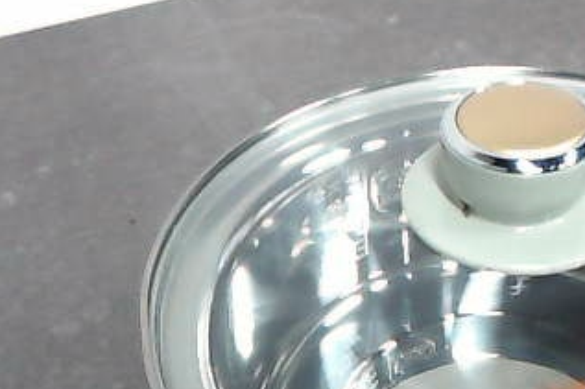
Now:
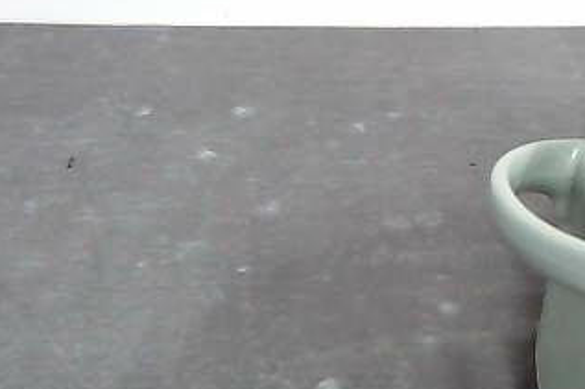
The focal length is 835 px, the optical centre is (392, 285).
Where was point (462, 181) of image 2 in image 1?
[124, 252]
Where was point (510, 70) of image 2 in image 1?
[157, 73]
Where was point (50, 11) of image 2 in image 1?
out of view
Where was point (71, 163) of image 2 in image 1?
out of view
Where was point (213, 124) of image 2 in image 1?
out of view
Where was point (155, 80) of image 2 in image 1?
out of view
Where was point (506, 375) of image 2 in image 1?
out of view
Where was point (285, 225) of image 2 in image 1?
out of view
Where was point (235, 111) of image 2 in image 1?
out of view
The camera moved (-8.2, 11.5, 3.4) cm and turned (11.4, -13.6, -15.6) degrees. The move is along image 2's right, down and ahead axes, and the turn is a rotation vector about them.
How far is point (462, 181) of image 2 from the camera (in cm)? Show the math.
Same point in image 1: (124, 252)
Lens distortion: small
Without the rotation = (124, 252) rotated by (-11.4, 13.6, 15.6) degrees = (324, 374)
Parallax in y = 374 − 181 = 193 px
Pixels from centre = 374 − 285 = 89 px
Depth = (focal length × move down − pixels from centre × move ahead) / parallax = (835 × 11.5 − 89 × 3.4) / 193 = (9602.5 − 302.6) / 193 = 9299.9 / 193 = 48.2 cm
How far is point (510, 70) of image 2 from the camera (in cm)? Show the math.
Same point in image 1: (157, 73)
Lens distortion: small
Without the rotation = (157, 73) rotated by (-11.4, 13.6, 15.6) degrees = (403, 221)
Parallax in y = 221 − 70 = 151 px
Pixels from centre = 221 − 285 = -64 px
Depth = (focal length × move down − pixels from centre × move ahead) / parallax = (835 × 11.5 − (-64) × 3.4) / 151 = (9602.5 − (-217.6)) / 151 = 9820.1 / 151 = 65.0 cm
